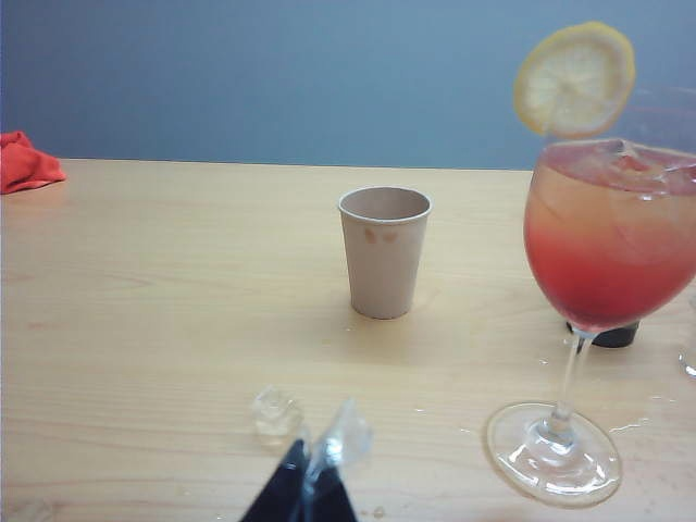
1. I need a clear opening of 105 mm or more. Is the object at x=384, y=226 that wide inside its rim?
No.
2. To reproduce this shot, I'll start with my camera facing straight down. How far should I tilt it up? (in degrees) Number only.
62
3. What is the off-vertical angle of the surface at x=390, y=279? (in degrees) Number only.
7
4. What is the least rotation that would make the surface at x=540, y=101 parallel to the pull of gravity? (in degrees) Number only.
2
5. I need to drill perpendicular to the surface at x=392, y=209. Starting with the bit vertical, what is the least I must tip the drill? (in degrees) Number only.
76
